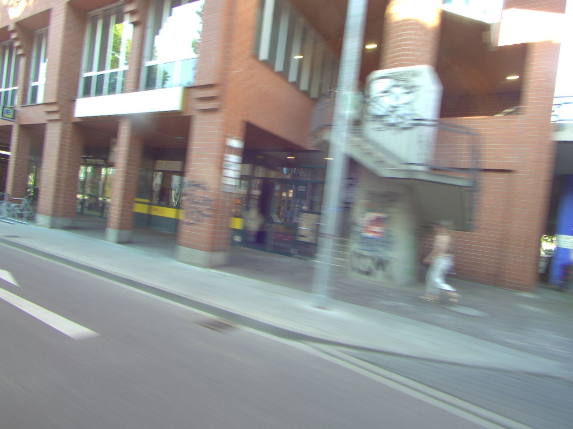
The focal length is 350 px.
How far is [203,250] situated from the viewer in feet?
27.5

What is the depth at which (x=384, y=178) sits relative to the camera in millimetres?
7646

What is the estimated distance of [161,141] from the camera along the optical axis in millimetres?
13888

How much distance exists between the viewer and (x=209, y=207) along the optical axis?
27.5 ft

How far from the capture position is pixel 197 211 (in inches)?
339

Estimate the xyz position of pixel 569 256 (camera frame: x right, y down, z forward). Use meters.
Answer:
(10.40, 1.47, 12.75)

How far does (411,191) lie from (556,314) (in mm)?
4375

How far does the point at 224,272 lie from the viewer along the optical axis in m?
8.23

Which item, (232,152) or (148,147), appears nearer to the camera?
(232,152)

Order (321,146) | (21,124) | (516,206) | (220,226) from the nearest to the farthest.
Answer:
(220,226) → (321,146) → (516,206) → (21,124)

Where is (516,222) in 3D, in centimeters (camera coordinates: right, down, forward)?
(696, 24, 1053)

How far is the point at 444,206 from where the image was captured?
835cm

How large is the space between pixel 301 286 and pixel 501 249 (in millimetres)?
7122

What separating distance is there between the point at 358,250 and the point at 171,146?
369 inches

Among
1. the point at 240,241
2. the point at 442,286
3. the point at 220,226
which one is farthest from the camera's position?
the point at 240,241

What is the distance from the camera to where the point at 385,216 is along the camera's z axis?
877cm

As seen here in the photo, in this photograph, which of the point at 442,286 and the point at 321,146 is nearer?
the point at 442,286

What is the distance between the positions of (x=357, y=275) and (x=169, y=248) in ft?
19.2

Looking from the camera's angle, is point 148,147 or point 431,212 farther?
point 148,147

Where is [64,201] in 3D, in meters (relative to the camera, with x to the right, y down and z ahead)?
(-7.77, -0.42, 12.56)

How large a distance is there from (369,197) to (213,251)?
13.5 ft

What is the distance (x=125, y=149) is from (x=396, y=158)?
7.89 m

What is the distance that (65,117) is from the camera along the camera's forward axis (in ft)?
40.9
